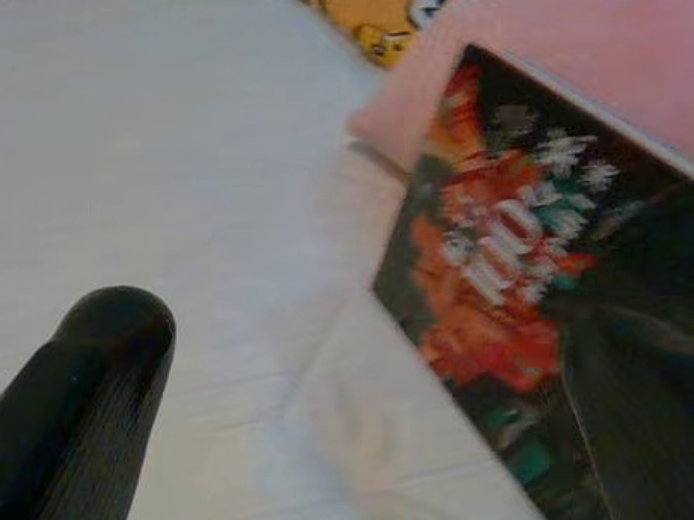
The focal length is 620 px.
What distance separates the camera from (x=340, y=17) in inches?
26.16

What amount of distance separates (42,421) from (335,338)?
267mm

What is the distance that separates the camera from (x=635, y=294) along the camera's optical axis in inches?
9.02

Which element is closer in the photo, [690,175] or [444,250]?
[690,175]

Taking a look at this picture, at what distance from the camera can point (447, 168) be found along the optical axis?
1.011 ft

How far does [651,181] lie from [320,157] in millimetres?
277

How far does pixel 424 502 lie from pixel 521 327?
86 mm

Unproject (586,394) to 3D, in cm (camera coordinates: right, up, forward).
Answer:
(3.7, -2.1, 9.7)

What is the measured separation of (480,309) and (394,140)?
173 millimetres

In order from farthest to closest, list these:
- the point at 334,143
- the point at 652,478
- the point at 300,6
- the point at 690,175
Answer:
the point at 300,6
the point at 334,143
the point at 690,175
the point at 652,478

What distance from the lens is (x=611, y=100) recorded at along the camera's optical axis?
10.01 inches

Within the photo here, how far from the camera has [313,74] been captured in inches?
22.90

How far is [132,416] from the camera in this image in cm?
8.1

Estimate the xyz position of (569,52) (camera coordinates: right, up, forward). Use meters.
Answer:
(0.100, 0.094, 0.281)

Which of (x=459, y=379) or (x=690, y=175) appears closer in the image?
(x=690, y=175)

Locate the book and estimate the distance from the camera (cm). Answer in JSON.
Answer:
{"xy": [534, 317], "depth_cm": 26.5}

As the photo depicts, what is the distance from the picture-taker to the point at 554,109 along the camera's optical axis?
257 millimetres

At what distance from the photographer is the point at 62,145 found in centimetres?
50.7
